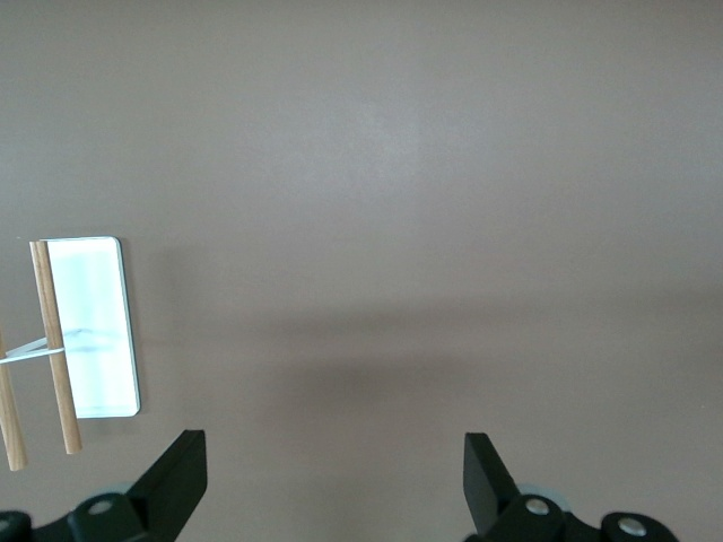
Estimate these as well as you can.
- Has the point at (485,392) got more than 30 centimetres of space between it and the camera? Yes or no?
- yes
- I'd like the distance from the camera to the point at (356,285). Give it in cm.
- 55.7 centimetres
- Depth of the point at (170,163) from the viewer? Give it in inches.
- 21.3 inches
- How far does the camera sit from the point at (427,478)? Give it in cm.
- 59.4 centimetres
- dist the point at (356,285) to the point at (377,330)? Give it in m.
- 0.065 metres
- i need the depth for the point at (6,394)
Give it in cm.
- 44.9 centimetres
